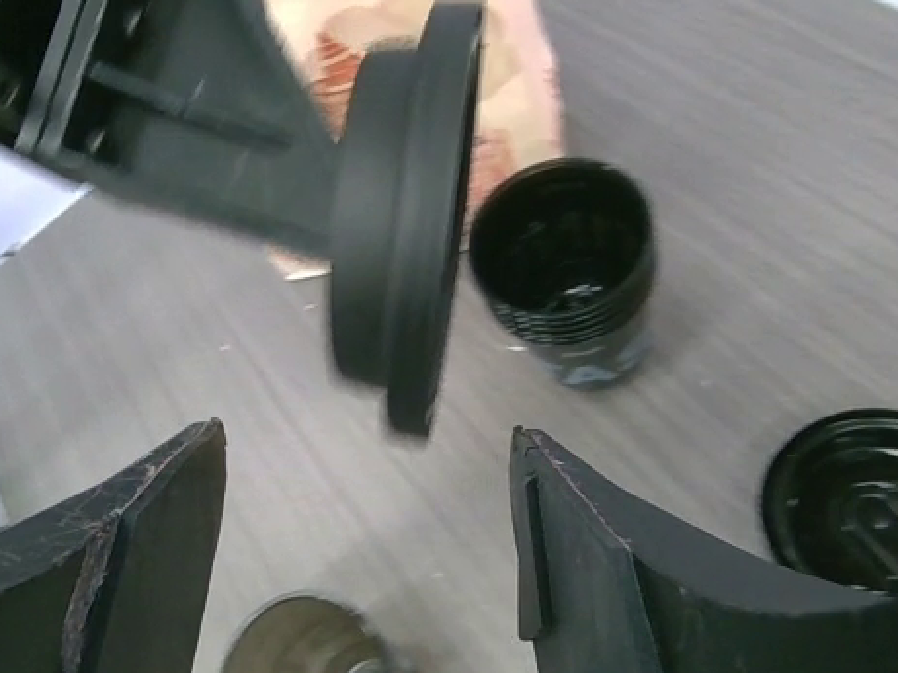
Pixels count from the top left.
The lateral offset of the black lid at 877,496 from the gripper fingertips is 21 cm right.
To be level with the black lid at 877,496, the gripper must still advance 8 cm.
